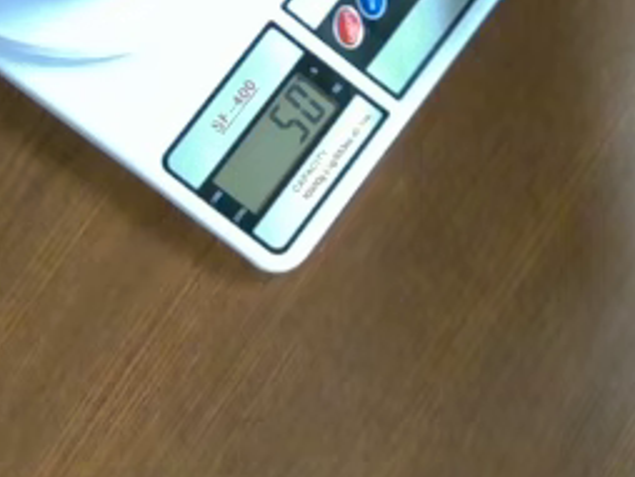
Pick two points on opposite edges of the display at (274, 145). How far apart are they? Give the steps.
True size ≈ 5.1 cm
Opposite edges: (235, 196), (319, 87)
Size in pixels = √((319 − 235)² + (196 − 87)²) = 138 px
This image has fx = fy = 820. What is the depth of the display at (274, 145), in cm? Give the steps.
Depth = focal length × true size ÷ size in pixels = 820 × 5.1 ÷ 138 = 30.3 cm
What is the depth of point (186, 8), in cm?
28.6
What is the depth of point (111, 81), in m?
0.292
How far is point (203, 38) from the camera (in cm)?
29.5
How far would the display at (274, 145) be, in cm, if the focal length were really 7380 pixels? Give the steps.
Depth = focal length × true size ÷ size in pixels = 7380 × 5.1 ÷ 138 = 272.7 cm
